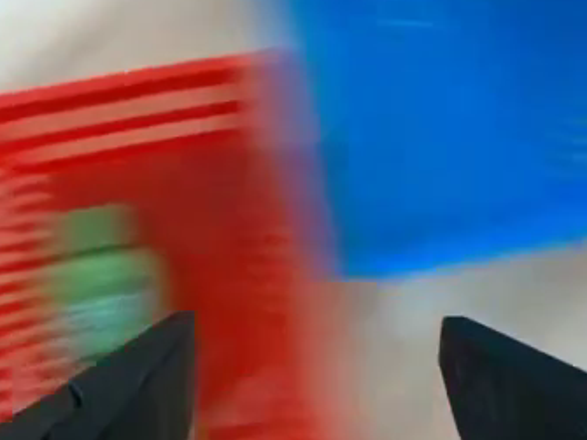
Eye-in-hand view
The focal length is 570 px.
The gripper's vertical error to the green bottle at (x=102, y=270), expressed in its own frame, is 30 mm down.
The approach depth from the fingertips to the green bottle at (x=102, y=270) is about 102 mm.
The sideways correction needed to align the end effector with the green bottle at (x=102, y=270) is 74 mm to the left.
